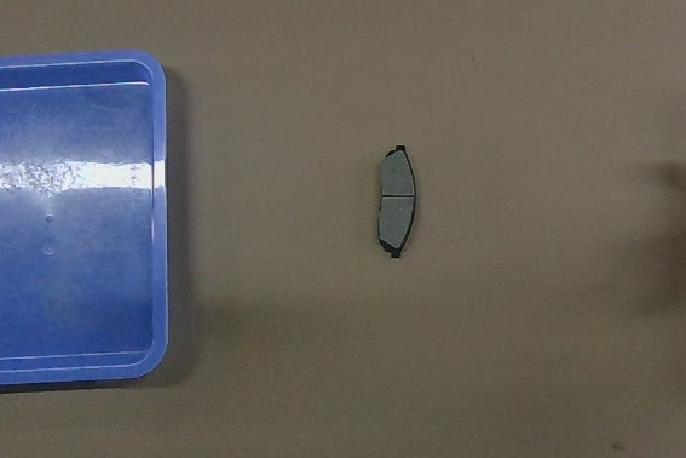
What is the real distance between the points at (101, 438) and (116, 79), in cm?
36.8
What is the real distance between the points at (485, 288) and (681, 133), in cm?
26.4
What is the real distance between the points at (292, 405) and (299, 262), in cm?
14.5
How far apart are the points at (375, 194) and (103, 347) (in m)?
0.32
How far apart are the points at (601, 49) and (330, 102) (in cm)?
29.4
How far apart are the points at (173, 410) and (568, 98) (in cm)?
51.8
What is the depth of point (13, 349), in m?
0.84
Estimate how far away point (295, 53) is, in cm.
88.3
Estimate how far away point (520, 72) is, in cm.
88.2
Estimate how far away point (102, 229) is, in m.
0.85
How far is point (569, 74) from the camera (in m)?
0.88
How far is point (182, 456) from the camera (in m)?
0.84
